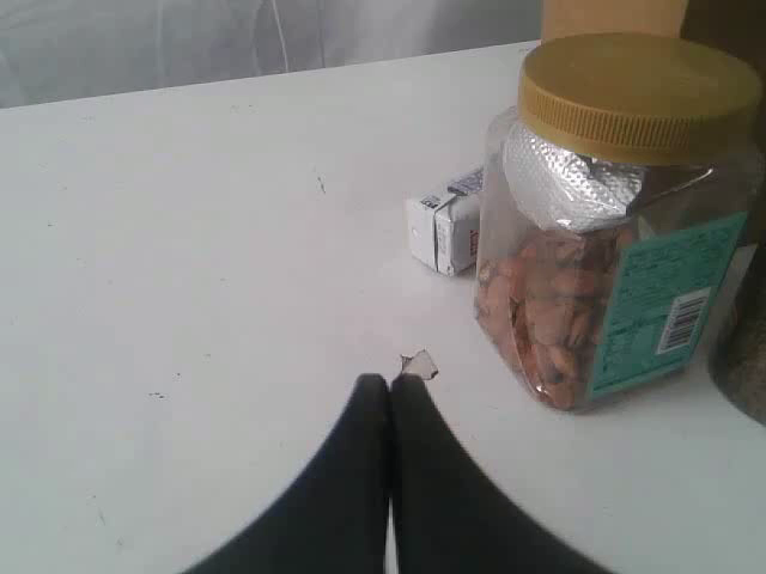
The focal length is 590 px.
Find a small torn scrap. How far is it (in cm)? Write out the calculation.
Position in the image: (420, 365)
Opposite edges: (401, 364), (436, 364)
Apparent size = 436 - 401 = 35 px
Physical size ~ 1.9 cm
Distance from the camera = focal length * physical size / apparent size = 590 * 1.9 / 35 = 32.0 cm
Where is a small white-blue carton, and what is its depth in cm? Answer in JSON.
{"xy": [445, 229], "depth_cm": 35.2}
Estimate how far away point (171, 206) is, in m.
0.462
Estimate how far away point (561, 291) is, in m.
0.246
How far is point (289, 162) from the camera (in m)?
0.517
